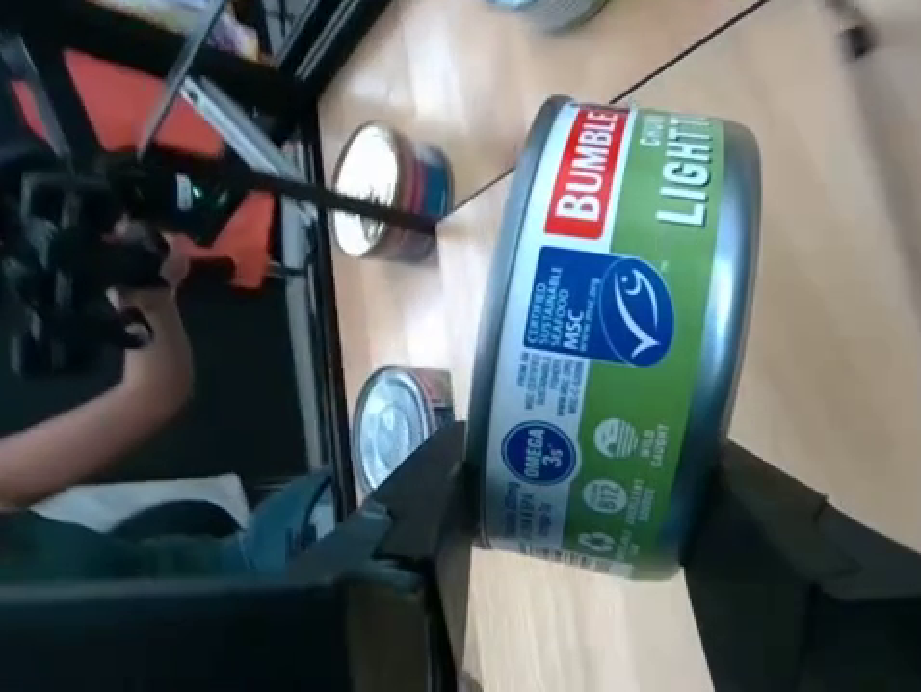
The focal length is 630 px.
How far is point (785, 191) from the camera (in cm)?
19.2
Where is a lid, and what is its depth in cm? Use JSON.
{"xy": [394, 409], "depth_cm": 36.8}
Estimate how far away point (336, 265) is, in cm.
51.7
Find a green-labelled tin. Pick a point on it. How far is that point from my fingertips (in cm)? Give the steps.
Where the fingertips would meet: at (571, 453), depth ≈ 10.9 cm
Green-labelled tin: at (625, 255), depth ≈ 8.2 cm
Ahead = object depth - fingertip depth = 8.2 - 10.9 = -2.7 cm
Right of the fingertips ≈ 0.4 cm
Down from the fingertips ≈ -3.0 cm
Total distance = √(ahead² + right² + down²) = √((-2.7)² + 0.4² + (-3.0)²) = 4.1 cm
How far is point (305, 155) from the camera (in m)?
0.564
